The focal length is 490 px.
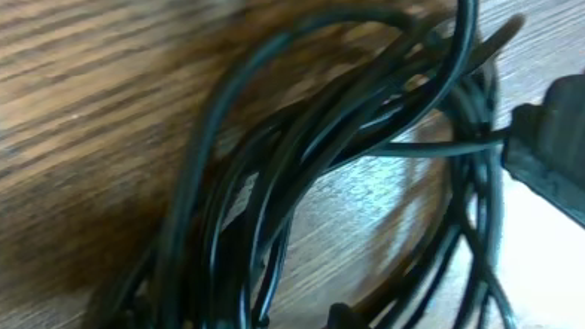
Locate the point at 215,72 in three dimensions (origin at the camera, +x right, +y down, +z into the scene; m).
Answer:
(-0.016, -0.019, 0.099)

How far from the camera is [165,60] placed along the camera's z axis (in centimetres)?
9.1

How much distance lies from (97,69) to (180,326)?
5.4cm

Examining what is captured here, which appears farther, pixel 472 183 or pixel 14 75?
pixel 472 183

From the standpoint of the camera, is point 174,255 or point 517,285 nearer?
point 174,255

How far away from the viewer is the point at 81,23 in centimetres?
8.0

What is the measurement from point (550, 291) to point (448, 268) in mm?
107

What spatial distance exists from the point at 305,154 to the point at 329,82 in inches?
0.92

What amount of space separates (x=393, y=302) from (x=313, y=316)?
0.036m

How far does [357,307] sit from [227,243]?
6.9cm

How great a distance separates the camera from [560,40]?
0.180 meters

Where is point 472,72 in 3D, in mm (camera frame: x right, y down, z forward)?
(50, -26, 140)

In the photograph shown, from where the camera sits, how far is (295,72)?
0.366 ft

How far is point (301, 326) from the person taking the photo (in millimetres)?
143

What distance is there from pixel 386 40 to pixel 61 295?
9.7 cm

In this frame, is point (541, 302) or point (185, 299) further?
point (541, 302)

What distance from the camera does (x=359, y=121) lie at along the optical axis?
109 millimetres

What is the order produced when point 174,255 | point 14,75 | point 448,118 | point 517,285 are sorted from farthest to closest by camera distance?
point 517,285 → point 448,118 → point 174,255 → point 14,75

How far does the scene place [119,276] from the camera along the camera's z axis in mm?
99

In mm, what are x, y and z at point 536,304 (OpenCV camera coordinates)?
(118, 68, 247)

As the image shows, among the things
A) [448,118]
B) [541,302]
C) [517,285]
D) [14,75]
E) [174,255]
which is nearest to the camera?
[14,75]

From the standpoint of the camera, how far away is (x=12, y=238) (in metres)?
0.084

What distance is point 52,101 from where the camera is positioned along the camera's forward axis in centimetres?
8.1
